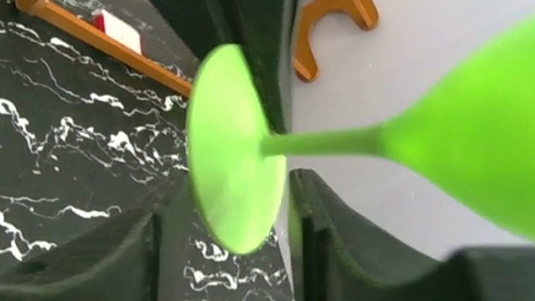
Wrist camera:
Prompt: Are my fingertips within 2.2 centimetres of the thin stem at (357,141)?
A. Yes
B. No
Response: B.

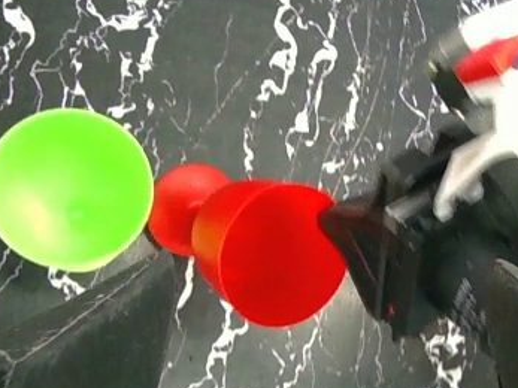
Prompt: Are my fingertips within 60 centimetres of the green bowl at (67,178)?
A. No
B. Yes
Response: B.

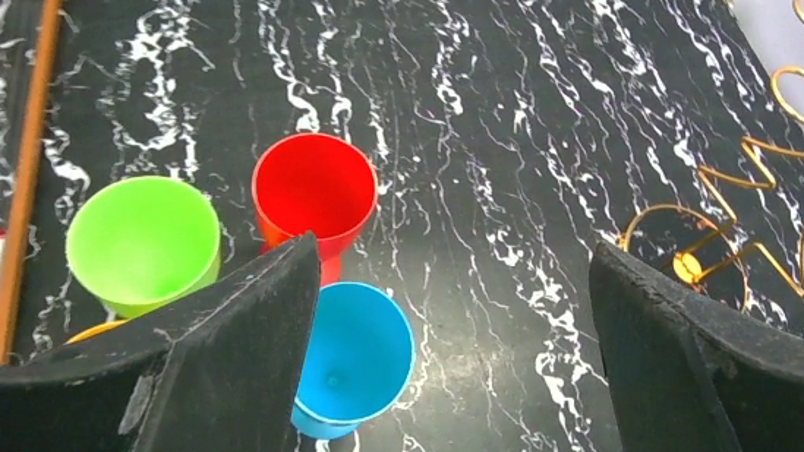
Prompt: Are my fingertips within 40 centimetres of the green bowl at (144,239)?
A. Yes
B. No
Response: A.

